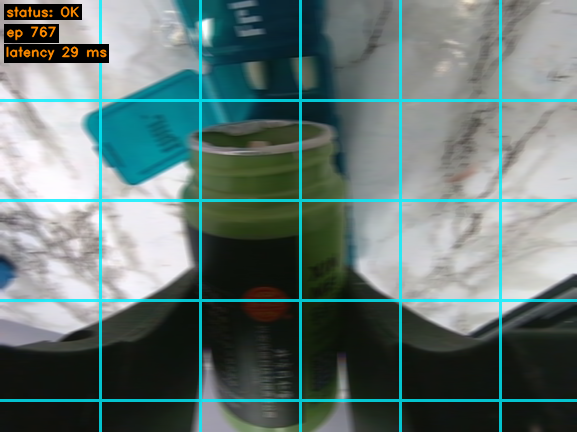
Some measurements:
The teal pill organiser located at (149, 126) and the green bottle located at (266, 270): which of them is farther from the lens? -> the teal pill organiser
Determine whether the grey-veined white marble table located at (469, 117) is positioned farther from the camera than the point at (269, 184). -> yes
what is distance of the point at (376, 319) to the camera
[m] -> about 0.081 metres
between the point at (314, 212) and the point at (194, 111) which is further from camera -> the point at (194, 111)
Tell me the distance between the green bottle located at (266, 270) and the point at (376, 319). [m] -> about 0.030 metres
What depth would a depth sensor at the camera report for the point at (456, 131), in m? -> about 0.136 metres
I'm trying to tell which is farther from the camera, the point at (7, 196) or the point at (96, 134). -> the point at (7, 196)
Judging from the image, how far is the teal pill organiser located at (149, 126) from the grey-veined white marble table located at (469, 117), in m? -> about 0.114 metres
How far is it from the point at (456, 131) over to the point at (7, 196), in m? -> about 0.279 metres
